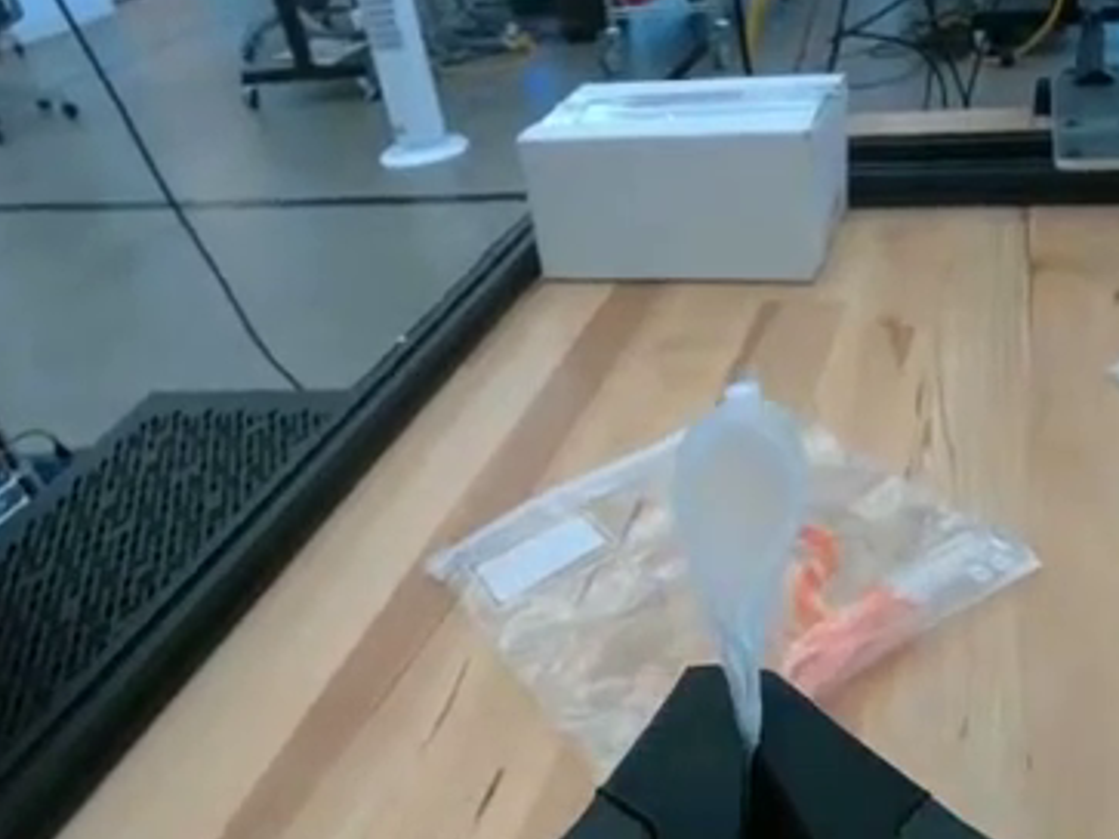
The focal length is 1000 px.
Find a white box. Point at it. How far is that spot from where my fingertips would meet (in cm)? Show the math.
Where the fingertips would meet: at (742, 721), depth ≈ 11.0 cm
White box: at (685, 171), depth ≈ 50.3 cm
Ahead = object depth - fingertip depth = 50.3 - 11.0 = 39.3 cm
Right of the fingertips ≈ 0.8 cm
Down from the fingertips ≈ -20.8 cm
Total distance = sqrt(ahead^2 + right^2 + down^2) = sqrt(39.3^2 + 0.8^2 + (-20.8)^2) = 44.5 cm
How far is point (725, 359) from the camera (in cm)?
47.4
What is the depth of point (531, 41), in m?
3.968
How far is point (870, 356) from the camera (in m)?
0.456
